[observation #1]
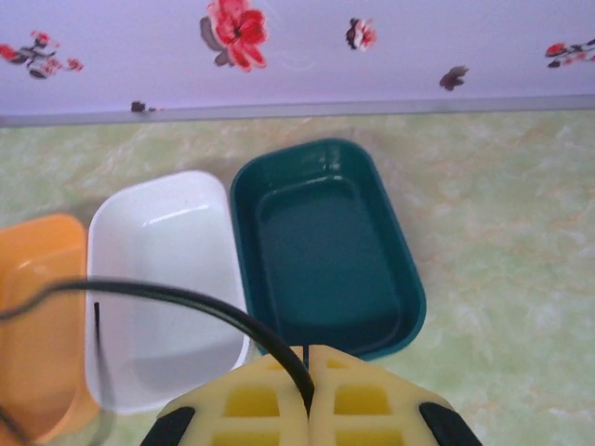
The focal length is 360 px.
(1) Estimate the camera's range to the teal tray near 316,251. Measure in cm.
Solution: The teal tray near 316,251 sits 42.8 centimeters from the camera.
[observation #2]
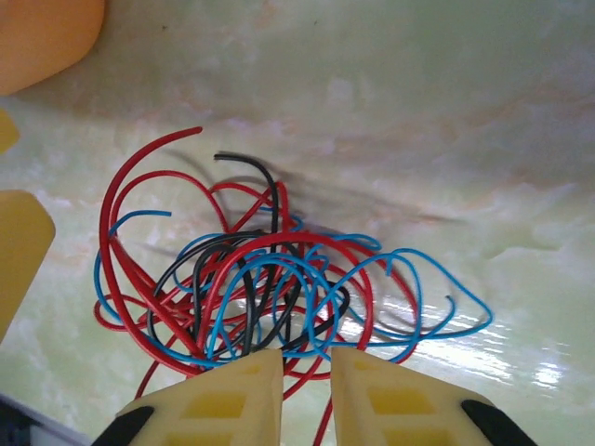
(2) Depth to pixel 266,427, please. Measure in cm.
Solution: The depth of pixel 266,427 is 6.4 centimeters.
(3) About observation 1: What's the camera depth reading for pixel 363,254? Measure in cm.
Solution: The distance from the camera to pixel 363,254 comes out to 41.8 centimeters.
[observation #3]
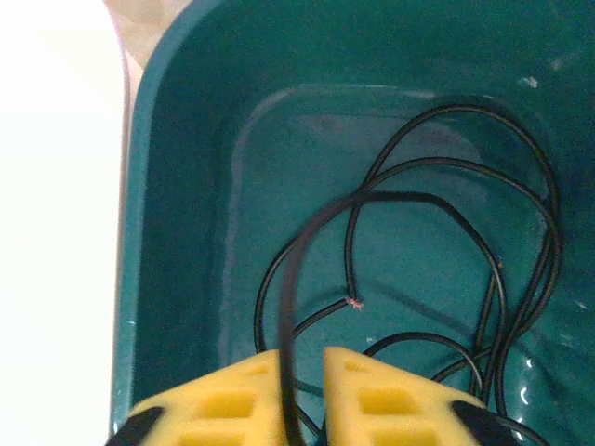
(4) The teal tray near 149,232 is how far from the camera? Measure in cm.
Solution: Measured from the camera, the teal tray near 149,232 is 10.3 centimeters away.
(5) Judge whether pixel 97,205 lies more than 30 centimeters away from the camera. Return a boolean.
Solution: false
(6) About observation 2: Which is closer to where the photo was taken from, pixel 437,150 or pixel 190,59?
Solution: Comparing how far pixel 437,150 and pixel 190,59 are from the camera, the nearer is pixel 437,150.
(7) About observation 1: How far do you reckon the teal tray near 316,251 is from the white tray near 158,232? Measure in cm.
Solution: The 3D distance between the teal tray near 316,251 and the white tray near 158,232 comes to 20.6 centimeters.
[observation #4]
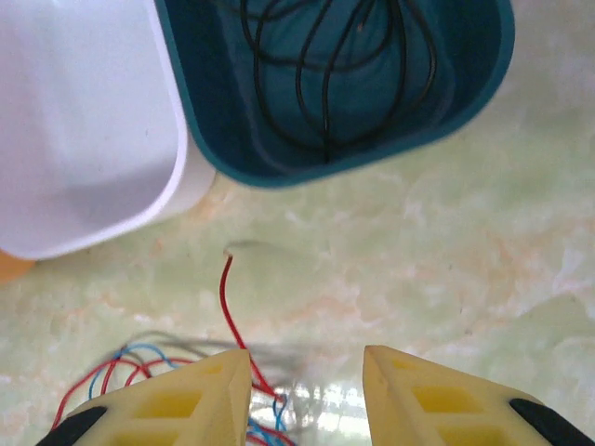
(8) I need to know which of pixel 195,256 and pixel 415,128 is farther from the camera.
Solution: Between pixel 195,256 and pixel 415,128, the greater distance from the camera belongs to pixel 195,256.
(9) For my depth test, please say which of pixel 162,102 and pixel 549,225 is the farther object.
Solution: Comparing how far pixel 162,102 and pixel 549,225 are from the camera, the farther is pixel 162,102.
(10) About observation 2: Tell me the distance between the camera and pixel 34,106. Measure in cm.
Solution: The distance from the camera to pixel 34,106 comes out to 25.0 centimeters.
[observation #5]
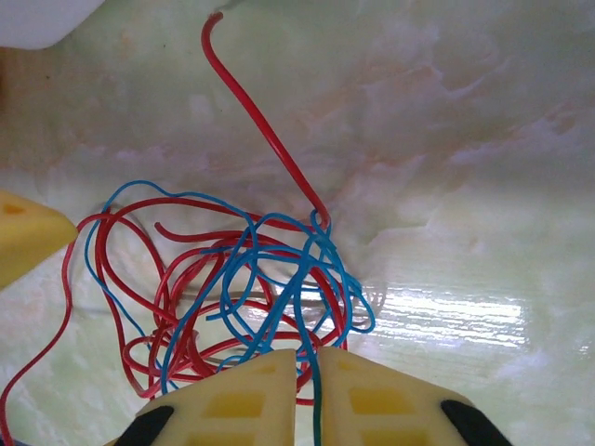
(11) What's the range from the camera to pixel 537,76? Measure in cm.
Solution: Relative to the camera, pixel 537,76 sits at a depth of 12.2 centimeters.
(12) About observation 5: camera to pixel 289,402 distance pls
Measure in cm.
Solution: The image puts pixel 289,402 at a depth of 6.6 centimeters.
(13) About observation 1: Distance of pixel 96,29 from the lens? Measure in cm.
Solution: Pixel 96,29 is at a depth of 46.9 centimeters.
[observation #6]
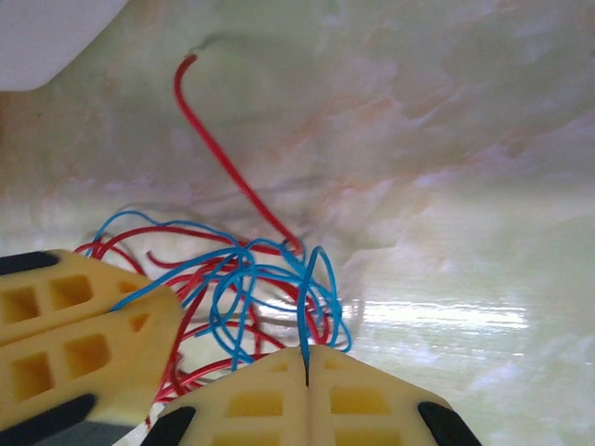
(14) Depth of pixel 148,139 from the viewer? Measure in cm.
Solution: Relative to the camera, pixel 148,139 sits at a depth of 19.5 centimeters.
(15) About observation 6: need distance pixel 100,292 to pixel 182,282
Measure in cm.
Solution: The distance of pixel 100,292 from pixel 182,282 is about 10.0 centimeters.
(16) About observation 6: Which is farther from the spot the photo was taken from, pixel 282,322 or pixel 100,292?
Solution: Between pixel 282,322 and pixel 100,292, the object deeper in the scene is pixel 282,322.
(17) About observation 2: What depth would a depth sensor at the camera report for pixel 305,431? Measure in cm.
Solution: Pixel 305,431 sits 21.4 centimeters from the camera.
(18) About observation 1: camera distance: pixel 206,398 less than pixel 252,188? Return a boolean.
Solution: true
